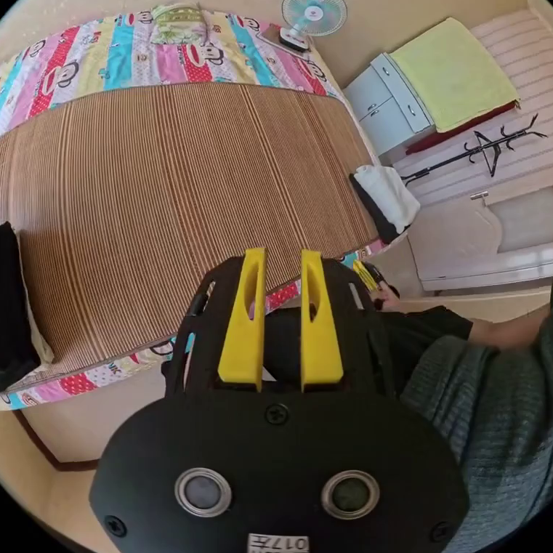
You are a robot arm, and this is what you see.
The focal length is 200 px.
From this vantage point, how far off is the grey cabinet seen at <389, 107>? Approximately 117.9cm
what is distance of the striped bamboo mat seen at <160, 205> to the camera Approximately 42.4cm
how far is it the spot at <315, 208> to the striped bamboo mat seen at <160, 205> Approximately 45.3cm
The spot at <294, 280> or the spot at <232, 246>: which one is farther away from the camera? The spot at <294, 280>
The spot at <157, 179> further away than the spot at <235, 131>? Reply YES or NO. NO
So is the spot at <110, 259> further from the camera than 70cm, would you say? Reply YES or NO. NO
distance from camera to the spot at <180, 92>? Approximately 43.3cm
